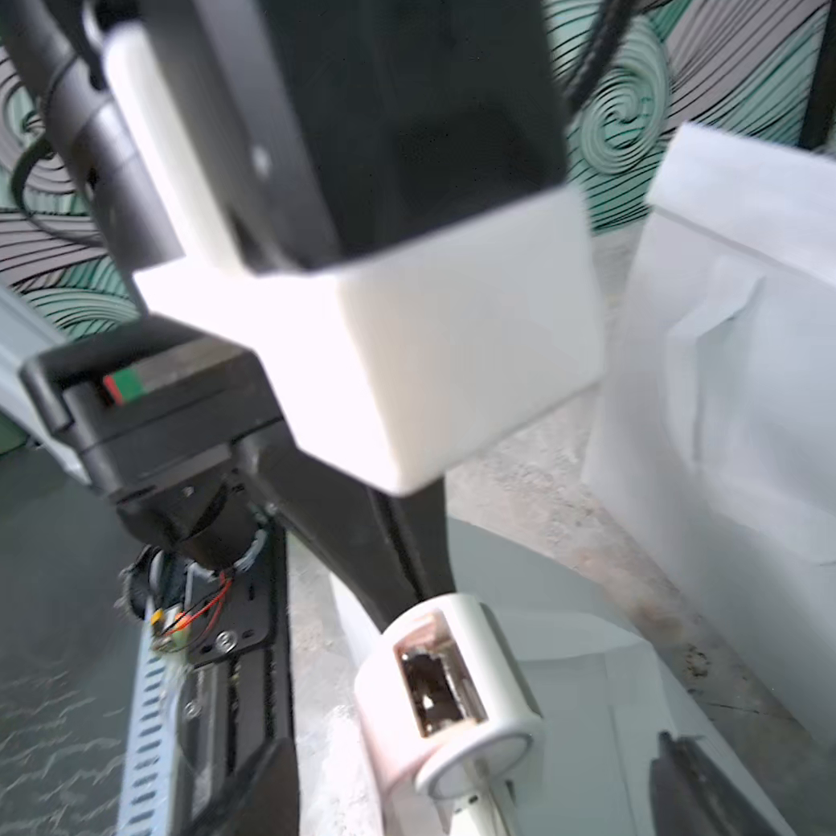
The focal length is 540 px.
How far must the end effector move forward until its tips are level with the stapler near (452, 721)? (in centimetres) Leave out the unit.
0.9
